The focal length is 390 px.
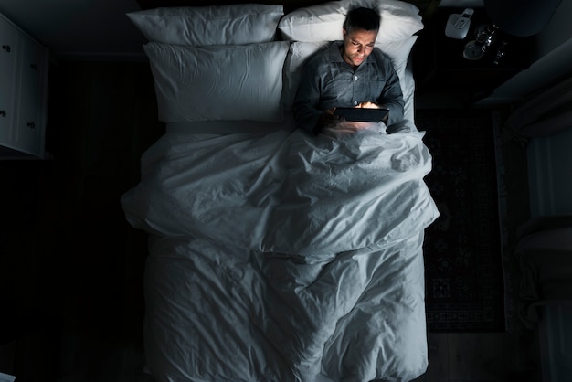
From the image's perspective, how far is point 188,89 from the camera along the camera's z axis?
1.61 metres

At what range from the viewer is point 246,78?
5.28ft

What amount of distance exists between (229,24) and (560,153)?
176cm

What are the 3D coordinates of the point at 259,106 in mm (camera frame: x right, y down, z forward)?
(-109, -353, 1640)

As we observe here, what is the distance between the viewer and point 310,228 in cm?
141

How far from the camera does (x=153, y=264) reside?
5.04ft

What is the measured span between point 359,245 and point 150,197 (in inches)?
32.0

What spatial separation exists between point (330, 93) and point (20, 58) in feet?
4.64

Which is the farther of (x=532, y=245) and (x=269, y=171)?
(x=532, y=245)

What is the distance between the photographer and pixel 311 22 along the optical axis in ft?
5.32

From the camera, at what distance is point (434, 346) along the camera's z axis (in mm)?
2080

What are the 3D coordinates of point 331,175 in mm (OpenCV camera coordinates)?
(170, -60, 1479)

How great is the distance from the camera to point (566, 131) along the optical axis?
196cm

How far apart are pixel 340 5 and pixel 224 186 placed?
0.88 metres

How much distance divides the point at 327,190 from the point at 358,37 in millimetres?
614

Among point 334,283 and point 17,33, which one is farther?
point 17,33

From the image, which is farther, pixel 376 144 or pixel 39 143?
pixel 39 143

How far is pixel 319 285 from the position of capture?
1417mm

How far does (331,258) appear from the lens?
1.46 m

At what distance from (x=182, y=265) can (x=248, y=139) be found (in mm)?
579

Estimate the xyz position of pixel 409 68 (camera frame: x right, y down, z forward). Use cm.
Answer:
(58, -57, 184)
